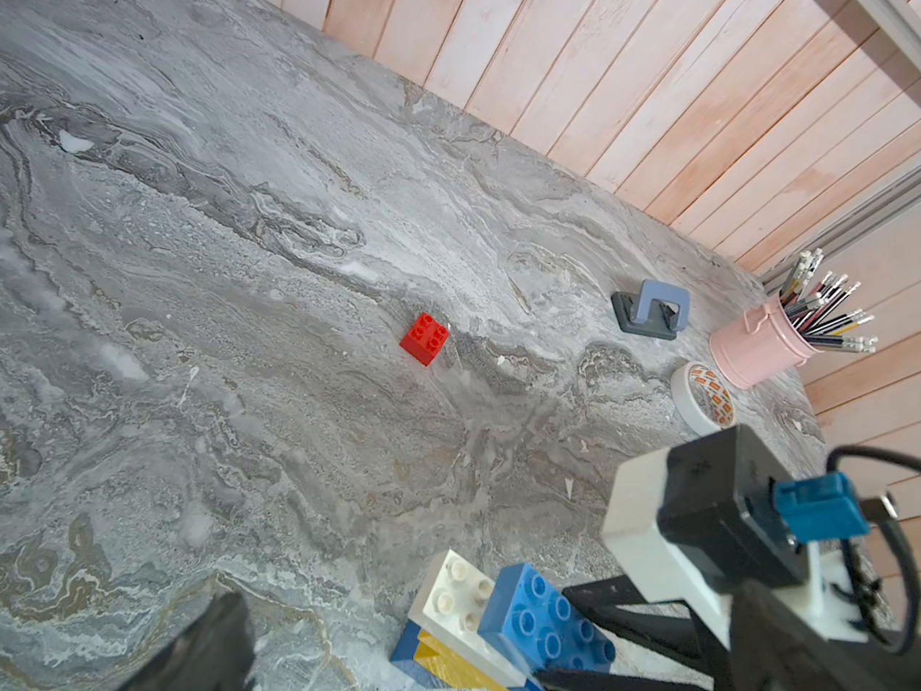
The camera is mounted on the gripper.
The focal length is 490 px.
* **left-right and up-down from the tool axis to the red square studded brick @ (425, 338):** 58 mm left, 111 mm down
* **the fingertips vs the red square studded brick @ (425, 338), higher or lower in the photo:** lower
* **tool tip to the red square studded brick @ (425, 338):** 342 mm
